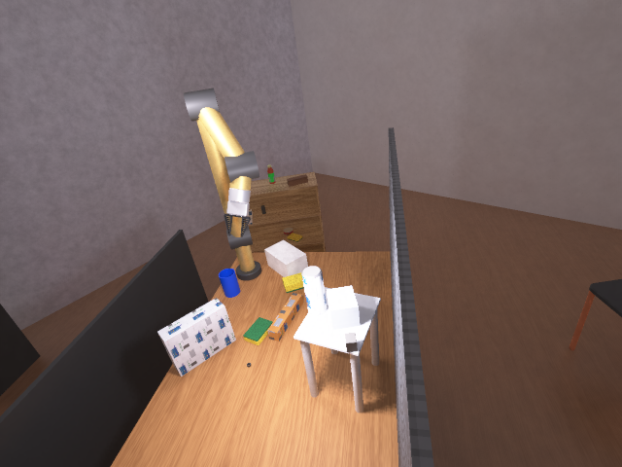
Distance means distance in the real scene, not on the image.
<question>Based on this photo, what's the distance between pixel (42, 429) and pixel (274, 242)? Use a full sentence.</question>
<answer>The distance from pixel (42, 429) to pixel (274, 242) is 202 centimeters.</answer>
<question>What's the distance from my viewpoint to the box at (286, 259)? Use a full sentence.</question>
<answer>The estimated depth of the box at (286, 259) from the camera is 150 centimeters.</answer>
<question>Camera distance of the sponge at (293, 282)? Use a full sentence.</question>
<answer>As far as I can tell, the sponge at (293, 282) is 144 centimeters from the camera.</answer>
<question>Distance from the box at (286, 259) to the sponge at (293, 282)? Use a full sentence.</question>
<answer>The 3D distance between the sponge at (293, 282) and the box at (286, 259) comes to 12 centimeters.</answer>
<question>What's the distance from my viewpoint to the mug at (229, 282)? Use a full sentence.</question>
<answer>Relative to the camera, the mug at (229, 282) sits at a depth of 143 centimeters.</answer>
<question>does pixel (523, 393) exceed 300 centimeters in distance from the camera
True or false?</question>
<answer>false</answer>
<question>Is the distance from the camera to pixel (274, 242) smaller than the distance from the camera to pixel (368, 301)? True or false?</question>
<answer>false</answer>
